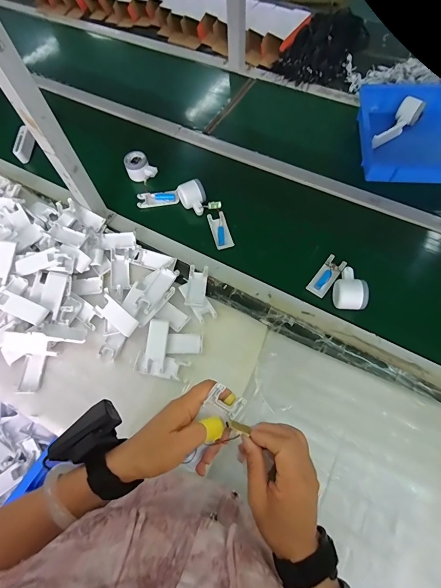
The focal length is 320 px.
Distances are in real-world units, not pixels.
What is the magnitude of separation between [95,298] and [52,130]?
32.5 cm

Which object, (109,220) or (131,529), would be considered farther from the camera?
(109,220)

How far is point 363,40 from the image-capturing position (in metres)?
1.069

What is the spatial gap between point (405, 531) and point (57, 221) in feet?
2.851

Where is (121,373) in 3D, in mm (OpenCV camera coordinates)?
(-186, 149, 595)

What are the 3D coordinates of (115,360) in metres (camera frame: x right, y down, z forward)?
(-0.203, 0.128, 0.608)

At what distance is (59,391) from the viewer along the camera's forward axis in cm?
59.4

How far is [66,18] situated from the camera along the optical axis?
126.6 cm

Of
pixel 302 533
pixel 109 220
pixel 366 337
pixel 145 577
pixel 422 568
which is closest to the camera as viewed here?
pixel 145 577

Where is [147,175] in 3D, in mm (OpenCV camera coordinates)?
(-186, -302, 806)

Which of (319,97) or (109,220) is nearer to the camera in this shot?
(109,220)

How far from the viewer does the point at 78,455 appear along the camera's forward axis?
12.41 inches

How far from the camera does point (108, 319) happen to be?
0.631m

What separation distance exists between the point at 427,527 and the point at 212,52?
4.489 feet

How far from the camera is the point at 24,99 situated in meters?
0.520

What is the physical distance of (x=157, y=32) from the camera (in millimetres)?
1151

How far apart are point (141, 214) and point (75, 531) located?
65.8 cm

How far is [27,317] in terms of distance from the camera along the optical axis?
612 millimetres

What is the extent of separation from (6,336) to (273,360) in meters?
0.513

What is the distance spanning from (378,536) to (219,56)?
1313 millimetres

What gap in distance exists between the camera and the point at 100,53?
1.215 m

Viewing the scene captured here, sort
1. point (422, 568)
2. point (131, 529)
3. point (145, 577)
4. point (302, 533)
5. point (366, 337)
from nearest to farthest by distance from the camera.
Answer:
point (145, 577) < point (131, 529) < point (302, 533) < point (422, 568) < point (366, 337)

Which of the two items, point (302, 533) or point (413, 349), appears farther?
point (413, 349)
